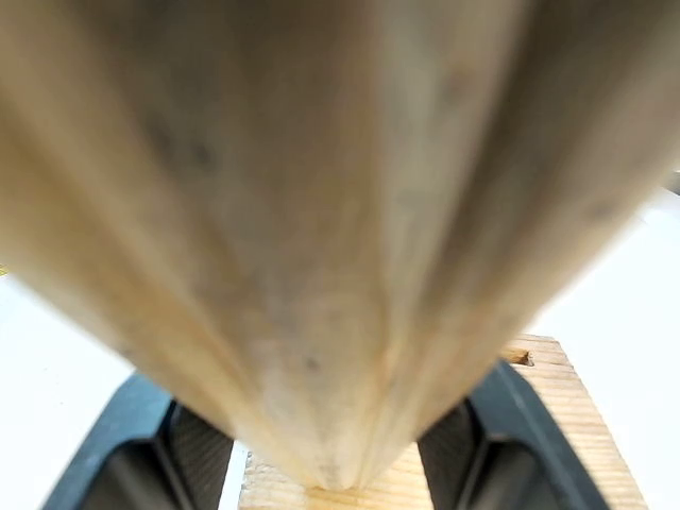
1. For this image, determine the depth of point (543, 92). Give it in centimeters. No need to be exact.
About 4 cm
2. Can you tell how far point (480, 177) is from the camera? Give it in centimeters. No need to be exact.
About 4 cm
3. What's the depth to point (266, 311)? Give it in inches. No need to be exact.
About 2 in
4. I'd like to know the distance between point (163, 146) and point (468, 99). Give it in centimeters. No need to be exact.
About 4 cm
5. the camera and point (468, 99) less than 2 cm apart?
No
